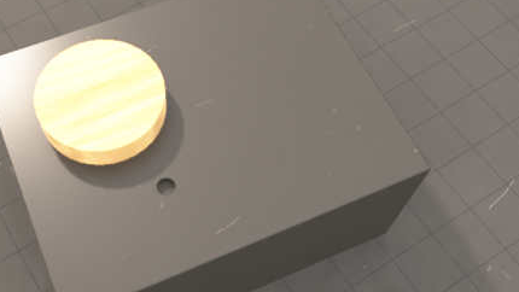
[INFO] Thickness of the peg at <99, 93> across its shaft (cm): 4.8cm
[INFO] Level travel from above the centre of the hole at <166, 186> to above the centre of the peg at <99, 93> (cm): 4.1cm
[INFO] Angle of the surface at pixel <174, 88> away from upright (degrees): 90°
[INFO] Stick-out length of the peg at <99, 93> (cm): 1.1cm
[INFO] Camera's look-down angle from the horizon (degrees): 62°
